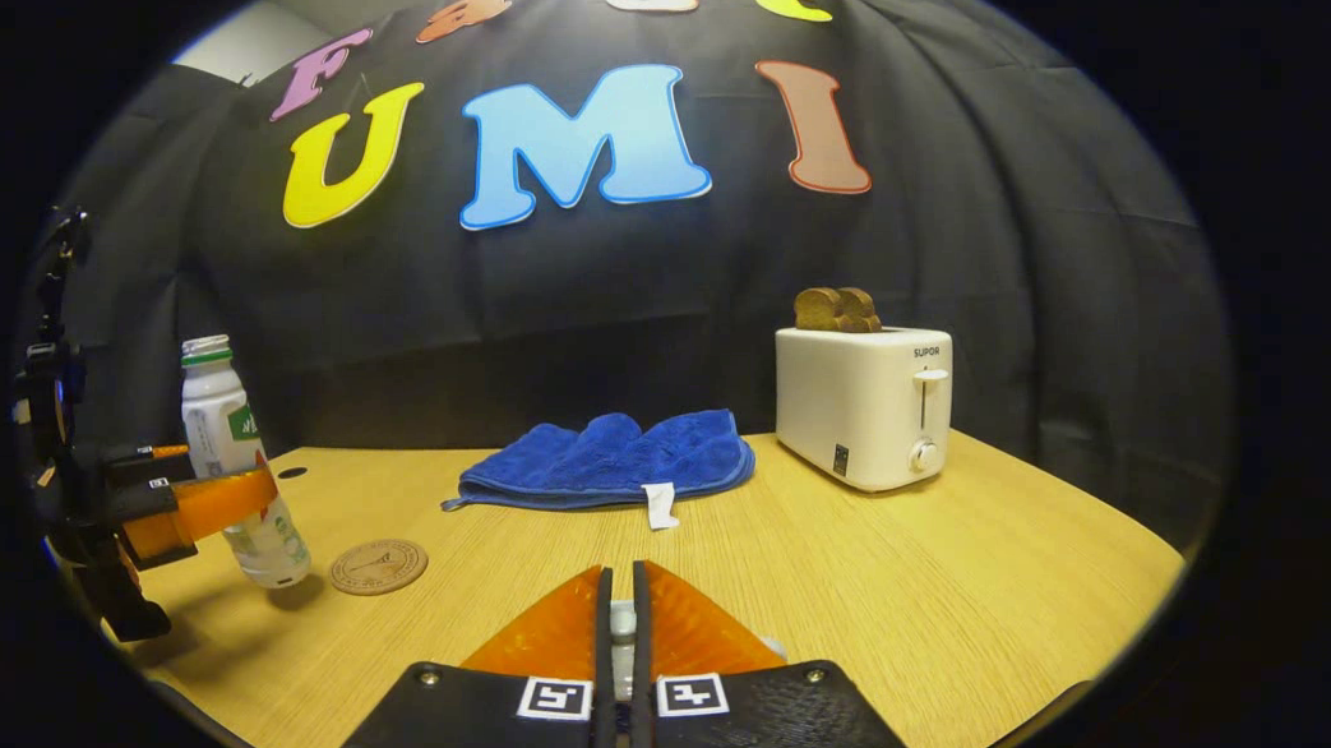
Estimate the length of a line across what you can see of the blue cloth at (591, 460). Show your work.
Physical span ≈ 30.1 cm
Opposite edges: (463, 472), (749, 447)
Span in the image = √((749 - 463)² + (472 - 447)²) = 287 px
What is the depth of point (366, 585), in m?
0.226
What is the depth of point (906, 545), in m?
0.218
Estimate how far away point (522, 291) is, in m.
0.581
